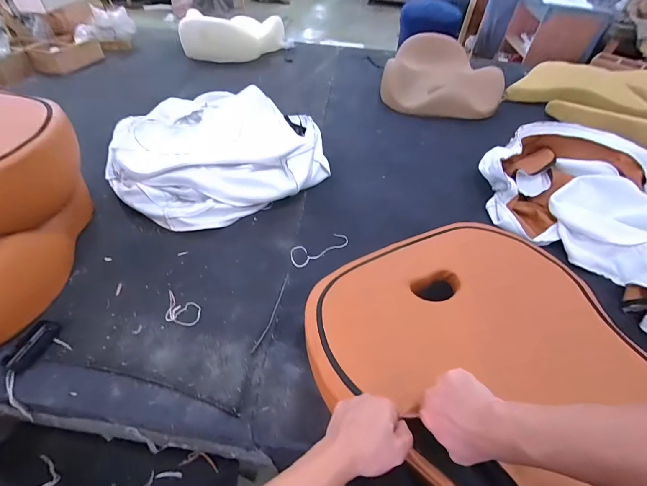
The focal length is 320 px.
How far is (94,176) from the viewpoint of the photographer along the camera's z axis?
3.704 feet

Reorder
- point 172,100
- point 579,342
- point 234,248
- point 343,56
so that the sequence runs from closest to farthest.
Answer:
point 579,342, point 234,248, point 172,100, point 343,56

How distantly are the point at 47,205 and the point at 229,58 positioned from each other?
1.630 metres

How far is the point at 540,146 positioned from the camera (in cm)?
125.0

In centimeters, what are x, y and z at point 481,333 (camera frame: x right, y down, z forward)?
(38.7, 22.1, 79.3)

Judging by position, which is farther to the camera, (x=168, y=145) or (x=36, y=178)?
(x=168, y=145)

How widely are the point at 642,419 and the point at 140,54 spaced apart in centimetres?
256.2

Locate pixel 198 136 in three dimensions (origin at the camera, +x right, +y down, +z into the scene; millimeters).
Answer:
(-423, -362, 1097)

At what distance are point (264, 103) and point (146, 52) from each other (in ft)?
4.483

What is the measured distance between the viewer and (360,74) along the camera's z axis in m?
1.910

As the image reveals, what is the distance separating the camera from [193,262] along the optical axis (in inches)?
34.30

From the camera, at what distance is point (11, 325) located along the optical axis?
2.246 feet

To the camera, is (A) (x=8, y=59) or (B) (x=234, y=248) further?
(A) (x=8, y=59)

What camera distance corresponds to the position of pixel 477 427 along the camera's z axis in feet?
1.192

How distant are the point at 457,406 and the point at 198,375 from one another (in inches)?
20.48

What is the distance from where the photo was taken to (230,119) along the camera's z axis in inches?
45.02

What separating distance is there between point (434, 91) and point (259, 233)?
122.6 centimetres

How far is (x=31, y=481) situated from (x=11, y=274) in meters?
0.485

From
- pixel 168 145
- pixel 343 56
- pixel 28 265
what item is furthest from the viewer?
pixel 343 56

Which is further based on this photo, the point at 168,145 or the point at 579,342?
the point at 168,145

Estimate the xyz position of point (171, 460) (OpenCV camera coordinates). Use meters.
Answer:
(-0.374, 0.533, 0.794)

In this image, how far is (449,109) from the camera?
1.627 m

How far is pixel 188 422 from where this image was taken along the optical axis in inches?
24.41
